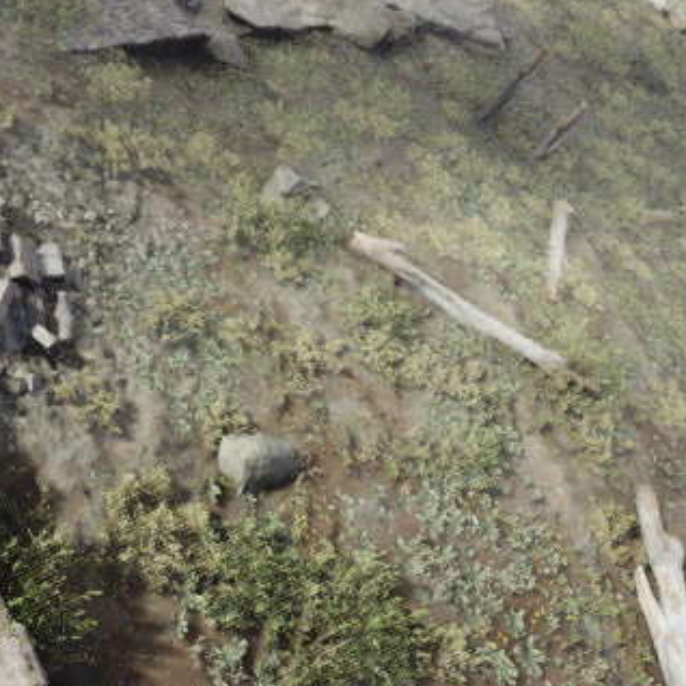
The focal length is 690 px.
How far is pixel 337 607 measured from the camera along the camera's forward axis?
8.19m

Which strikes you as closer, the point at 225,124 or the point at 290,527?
the point at 290,527

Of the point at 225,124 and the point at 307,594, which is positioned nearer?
the point at 307,594

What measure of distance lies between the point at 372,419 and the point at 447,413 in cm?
140

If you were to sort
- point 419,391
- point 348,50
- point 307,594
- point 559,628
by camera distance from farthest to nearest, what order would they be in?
point 348,50 → point 419,391 → point 559,628 → point 307,594

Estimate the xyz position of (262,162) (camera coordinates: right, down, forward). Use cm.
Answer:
(-161, -347, 1298)

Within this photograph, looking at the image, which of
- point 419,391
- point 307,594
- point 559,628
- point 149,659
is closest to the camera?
point 149,659

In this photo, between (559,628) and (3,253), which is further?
(559,628)

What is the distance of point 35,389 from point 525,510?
23.2ft

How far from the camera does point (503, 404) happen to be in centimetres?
1161

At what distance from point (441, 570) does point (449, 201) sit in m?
7.93

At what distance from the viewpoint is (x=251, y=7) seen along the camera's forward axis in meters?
15.3

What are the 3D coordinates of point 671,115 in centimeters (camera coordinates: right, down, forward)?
(1142, -813, 2570)

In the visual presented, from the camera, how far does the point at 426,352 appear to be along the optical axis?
38.0ft

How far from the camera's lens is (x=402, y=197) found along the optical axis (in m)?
13.9

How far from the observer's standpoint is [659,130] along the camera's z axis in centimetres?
2414

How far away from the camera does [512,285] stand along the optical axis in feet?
45.0

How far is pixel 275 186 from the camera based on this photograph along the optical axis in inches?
473

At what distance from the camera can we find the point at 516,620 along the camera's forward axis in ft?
30.7

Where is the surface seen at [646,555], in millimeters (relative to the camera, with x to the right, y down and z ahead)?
(4259, 3023, 10790)

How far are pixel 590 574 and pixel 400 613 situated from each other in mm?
3389

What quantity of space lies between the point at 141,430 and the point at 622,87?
22939 mm

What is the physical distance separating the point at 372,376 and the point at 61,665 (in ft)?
19.5
